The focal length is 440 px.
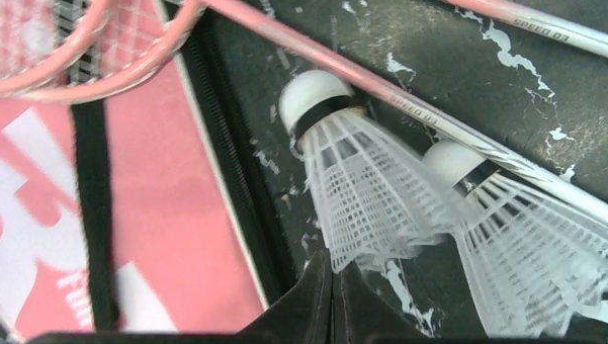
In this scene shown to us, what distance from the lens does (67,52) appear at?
194mm

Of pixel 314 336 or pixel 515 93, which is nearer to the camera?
pixel 314 336

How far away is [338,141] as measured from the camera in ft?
0.571

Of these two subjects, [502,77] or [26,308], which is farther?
[26,308]

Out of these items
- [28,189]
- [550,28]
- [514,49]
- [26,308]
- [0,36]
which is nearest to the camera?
[550,28]

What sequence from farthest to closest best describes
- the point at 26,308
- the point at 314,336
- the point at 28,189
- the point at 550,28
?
the point at 26,308
the point at 28,189
the point at 550,28
the point at 314,336

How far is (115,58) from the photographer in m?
0.199

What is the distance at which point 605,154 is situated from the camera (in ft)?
0.546

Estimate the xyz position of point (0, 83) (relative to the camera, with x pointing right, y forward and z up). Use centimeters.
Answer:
(-13.5, 20.8, 3.9)

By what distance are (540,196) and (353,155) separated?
0.253 ft

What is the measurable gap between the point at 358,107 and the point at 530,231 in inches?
3.47

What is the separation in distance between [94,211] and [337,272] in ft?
0.506

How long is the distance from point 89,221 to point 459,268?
182mm

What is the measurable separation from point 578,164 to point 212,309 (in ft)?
0.593

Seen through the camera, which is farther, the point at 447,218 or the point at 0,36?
the point at 0,36

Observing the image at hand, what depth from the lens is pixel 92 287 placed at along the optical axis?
0.758ft

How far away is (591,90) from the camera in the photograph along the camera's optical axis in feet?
0.533

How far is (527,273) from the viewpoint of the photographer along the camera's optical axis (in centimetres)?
18.0

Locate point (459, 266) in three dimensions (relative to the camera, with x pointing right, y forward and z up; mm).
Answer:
(72, 194, -43)

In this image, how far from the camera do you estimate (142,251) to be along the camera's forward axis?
22.2 cm

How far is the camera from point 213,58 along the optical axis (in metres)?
0.199

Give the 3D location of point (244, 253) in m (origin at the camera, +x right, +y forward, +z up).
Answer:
(-0.028, 0.210, -0.039)

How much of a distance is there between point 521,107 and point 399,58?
53 mm
